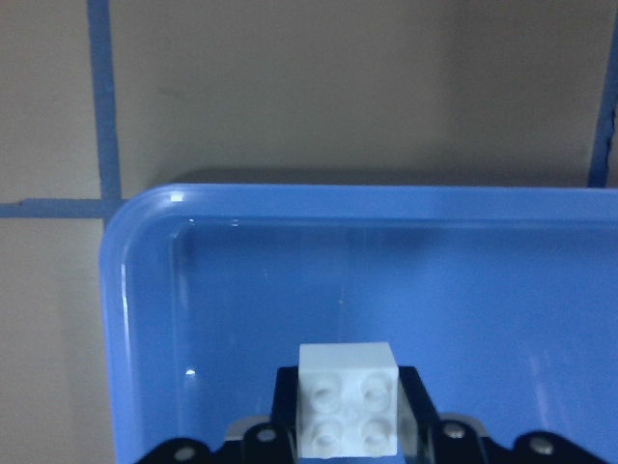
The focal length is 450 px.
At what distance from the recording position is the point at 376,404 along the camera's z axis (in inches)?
5.52

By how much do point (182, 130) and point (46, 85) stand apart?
66 millimetres

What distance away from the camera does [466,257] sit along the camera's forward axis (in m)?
0.232

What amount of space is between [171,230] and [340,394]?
0.408ft

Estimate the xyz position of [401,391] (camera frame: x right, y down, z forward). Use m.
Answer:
(0.028, 0.050, 0.140)

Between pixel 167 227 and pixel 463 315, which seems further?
pixel 463 315

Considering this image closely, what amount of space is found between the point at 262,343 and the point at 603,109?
0.208 metres

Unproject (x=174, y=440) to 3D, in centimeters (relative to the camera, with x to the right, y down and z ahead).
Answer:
(-3.3, 5.0, 10.8)

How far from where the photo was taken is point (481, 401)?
0.252m

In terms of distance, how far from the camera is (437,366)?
0.246 m

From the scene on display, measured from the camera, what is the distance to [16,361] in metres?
0.245

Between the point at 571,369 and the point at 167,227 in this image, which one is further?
the point at 571,369

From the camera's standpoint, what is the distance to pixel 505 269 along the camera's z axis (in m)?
0.234

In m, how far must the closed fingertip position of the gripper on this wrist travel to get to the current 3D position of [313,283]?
0.080

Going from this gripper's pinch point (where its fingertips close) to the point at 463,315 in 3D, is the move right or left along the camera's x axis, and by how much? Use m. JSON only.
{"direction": "right", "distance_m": 0.068}

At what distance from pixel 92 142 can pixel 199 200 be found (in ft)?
0.221

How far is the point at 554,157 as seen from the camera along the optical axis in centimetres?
22.2

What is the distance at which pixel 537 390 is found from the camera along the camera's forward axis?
25.1cm

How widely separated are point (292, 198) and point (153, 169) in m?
0.075

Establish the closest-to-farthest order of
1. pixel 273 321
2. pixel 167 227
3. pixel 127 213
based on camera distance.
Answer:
pixel 127 213
pixel 167 227
pixel 273 321

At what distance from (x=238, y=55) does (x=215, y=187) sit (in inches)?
2.55

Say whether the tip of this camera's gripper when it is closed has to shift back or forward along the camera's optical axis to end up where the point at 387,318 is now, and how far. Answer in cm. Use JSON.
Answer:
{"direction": "forward", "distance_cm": 7.8}

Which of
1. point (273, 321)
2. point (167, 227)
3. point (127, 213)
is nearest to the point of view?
point (127, 213)

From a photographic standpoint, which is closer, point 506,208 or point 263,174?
point 506,208

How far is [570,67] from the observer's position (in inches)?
8.36

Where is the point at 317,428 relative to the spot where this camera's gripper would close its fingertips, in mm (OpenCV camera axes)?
(-11, 3, -21)

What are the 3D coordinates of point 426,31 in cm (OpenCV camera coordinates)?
(5.3, -9.4, 20.7)
